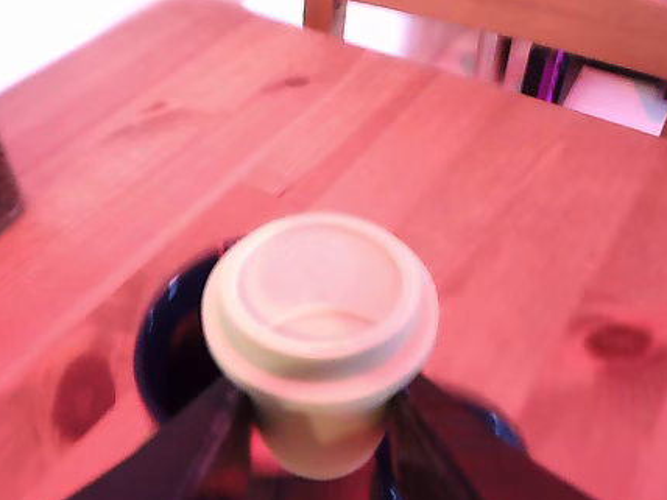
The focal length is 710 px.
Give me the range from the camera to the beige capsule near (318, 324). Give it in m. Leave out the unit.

0.102

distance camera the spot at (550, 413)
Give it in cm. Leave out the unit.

29.0

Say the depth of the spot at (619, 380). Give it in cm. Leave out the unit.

30.2

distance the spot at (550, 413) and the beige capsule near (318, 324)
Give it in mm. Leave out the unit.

215

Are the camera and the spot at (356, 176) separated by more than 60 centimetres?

No.

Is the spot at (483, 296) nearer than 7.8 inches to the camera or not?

No.

